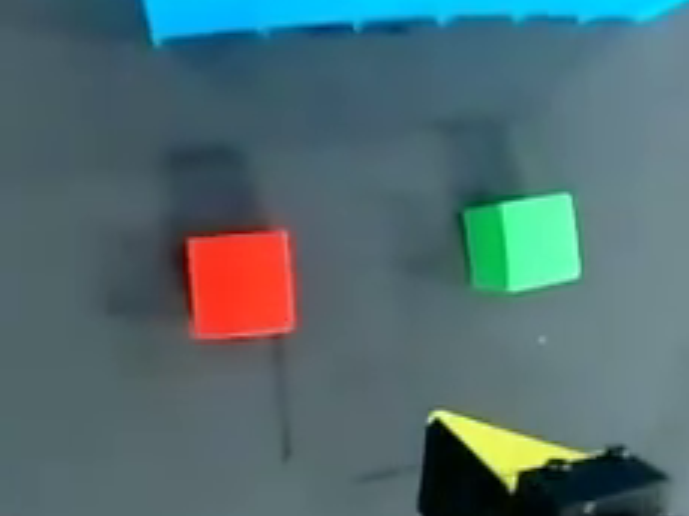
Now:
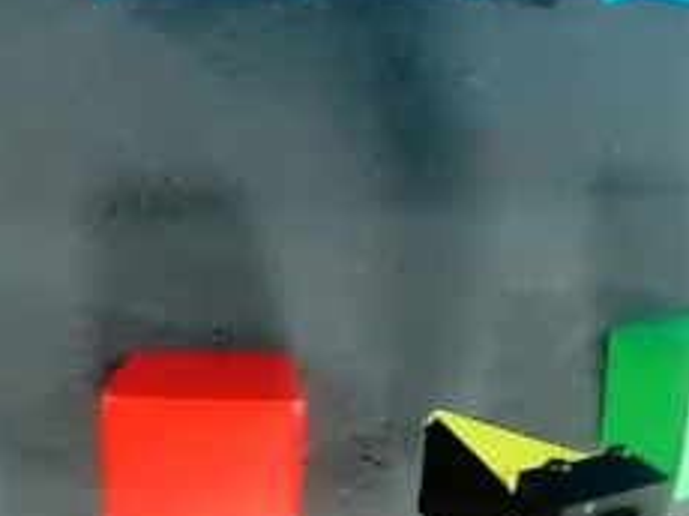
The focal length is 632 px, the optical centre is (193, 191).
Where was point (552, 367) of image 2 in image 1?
[429, 233]
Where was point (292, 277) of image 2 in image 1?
[273, 191]
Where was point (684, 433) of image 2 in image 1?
[505, 256]
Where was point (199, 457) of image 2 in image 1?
[240, 270]
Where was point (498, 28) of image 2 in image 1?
[375, 47]
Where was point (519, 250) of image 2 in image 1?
[399, 168]
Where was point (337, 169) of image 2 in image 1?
[291, 132]
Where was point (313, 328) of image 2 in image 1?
[288, 218]
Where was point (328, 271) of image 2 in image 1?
[292, 186]
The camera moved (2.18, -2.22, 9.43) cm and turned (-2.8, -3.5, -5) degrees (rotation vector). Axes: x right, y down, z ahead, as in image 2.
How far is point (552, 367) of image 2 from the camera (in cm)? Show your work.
In image 1: (429, 233)
Lens distortion: too large to triangulate
Estimated depth ≈ 10.7 cm
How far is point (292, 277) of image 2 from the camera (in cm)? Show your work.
In image 1: (273, 191)
Lens distortion: small
With the camera's turn undone = (273, 191) rotated by (2.8, 3.5, 5) degrees = (314, 169)
Disparity in y = 169 − 277 = -108 px
Pixels from centre = 169 − 191 = -22 px
Depth = (focal length × move down − pixels from centre × move ahead) ÷ disparity = (632 × (-2.22) − (-22) × 9.43) ÷ (-108) = (-1403.04 − (-207.46)) ÷ (-108) = -1195.58 ÷ (-108) = 11.1 cm
